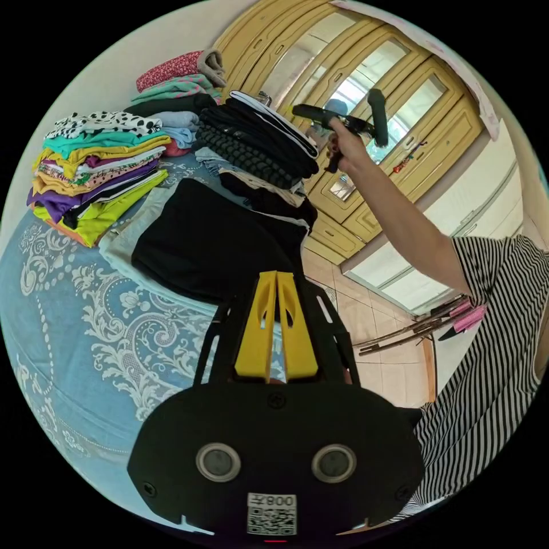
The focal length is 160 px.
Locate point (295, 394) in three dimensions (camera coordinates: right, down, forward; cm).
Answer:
(0.7, 4.1, 4.8)

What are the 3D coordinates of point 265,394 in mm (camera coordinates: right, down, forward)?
(-4, 41, 49)

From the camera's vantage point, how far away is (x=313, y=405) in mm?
45

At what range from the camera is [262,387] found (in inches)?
1.99

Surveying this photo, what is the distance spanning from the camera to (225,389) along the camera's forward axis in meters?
0.049

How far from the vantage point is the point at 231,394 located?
0.157 ft

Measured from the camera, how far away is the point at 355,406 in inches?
1.67

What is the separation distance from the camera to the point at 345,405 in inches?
1.70

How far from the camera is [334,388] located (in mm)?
50

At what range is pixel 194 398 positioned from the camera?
0.146ft

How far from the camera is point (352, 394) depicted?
1.82 inches

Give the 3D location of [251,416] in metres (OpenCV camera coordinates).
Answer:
(-0.008, 0.046, 0.042)
